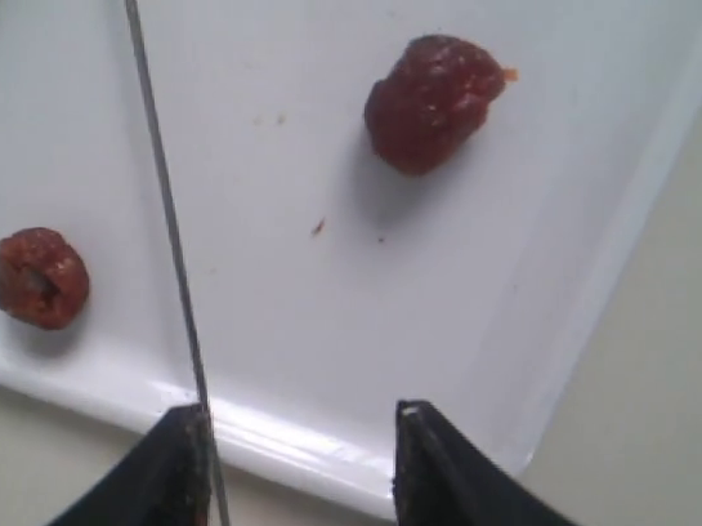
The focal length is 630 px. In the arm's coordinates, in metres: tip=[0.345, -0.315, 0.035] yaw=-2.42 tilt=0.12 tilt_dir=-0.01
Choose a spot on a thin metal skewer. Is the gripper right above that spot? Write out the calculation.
Thin metal skewer: at (135, 29)
Going straight down, the gripper lands at: (315, 353)
Offset right in the picture: about -0.044 m
Offset up in the picture: about 0.079 m
Picture right, in the arm's axes = (cos(yaw), sin(yaw)) = (cos(-2.42), sin(-2.42)) = (-0.751, -0.661)
Picture up, in the arm's axes = (-sin(yaw), cos(yaw)) = (0.661, -0.751)
Move = offset right * picture right + offset up * picture up = -0.044 * (-0.751, -0.661) + 0.079 * (0.661, -0.751) = (0.085, -0.030) m
New position = tip + move = (0.345, -0.315) + (0.085, -0.030) = (0.430, -0.345) m
Length of the move = sqrt(0.085^2 + (-0.030)^2) = 0.090 m
Lined up (within 0.02 m)? 0.090 >= 0.02, so no
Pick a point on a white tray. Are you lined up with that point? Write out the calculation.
White tray: at (16, 129)
Going straight down, the gripper lands at: (315, 353)
Offset right in the picture: about -0.077 m
Offset up in the picture: about 0.055 m
Picture right, in the arm's axes = (cos(yaw), sin(yaw)) = (cos(-2.42), sin(-2.42)) = (-0.751, -0.661)
Picture up, in the arm's axes = (-sin(yaw), cos(yaw)) = (0.661, -0.751)
Move = offset right * picture right + offset up * picture up = -0.077 * (-0.751, -0.661) + 0.055 * (0.661, -0.751) = (0.094, 0.010) m
New position = tip + move = (0.345, -0.315) + (0.094, 0.010) = (0.439, -0.305) m
Length of the move = sqrt(0.094^2 + 0.010^2) = 0.095 m
Lined up (within 0.02 m)? 0.095 >= 0.02, so no
